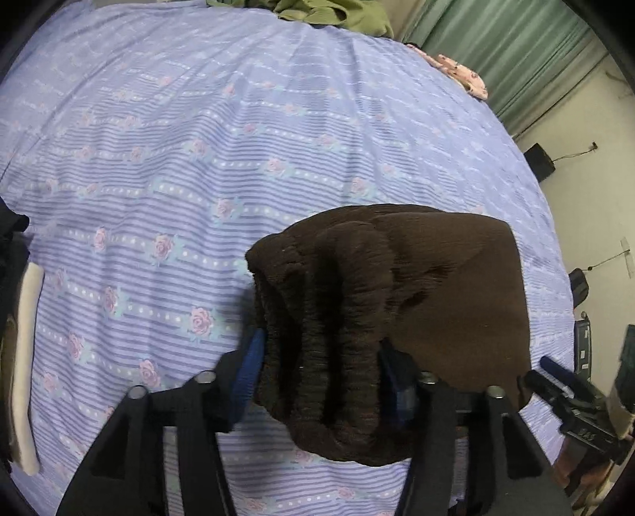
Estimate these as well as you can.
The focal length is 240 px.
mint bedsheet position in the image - not in this picture
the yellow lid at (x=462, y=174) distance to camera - no yellow lid in view
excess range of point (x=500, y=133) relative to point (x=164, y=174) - 17.7 inches
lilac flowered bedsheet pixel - (x=158, y=158)
